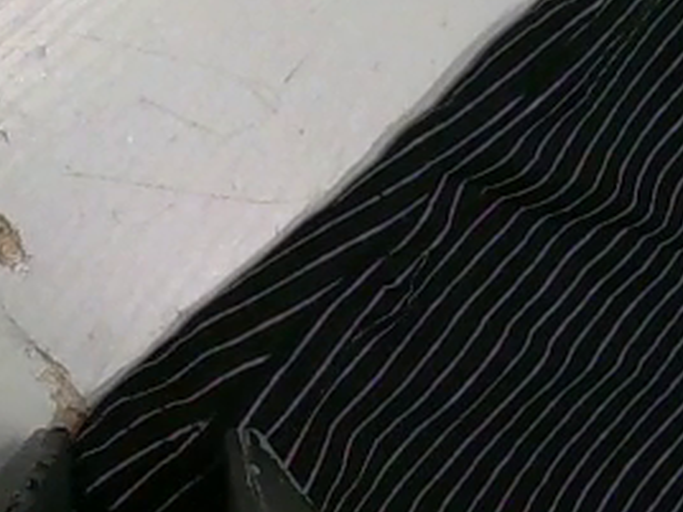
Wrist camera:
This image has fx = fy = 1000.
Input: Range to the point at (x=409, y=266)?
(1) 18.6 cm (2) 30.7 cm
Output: (1)
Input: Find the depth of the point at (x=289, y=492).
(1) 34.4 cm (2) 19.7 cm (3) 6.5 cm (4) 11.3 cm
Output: (4)
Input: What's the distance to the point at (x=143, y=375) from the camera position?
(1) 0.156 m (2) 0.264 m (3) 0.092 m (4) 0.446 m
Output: (1)
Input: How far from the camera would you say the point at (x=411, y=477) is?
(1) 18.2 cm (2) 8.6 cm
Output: (1)
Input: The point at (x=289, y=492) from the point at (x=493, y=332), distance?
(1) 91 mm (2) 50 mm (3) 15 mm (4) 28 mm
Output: (1)
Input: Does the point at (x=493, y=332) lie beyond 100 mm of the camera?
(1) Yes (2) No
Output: (1)
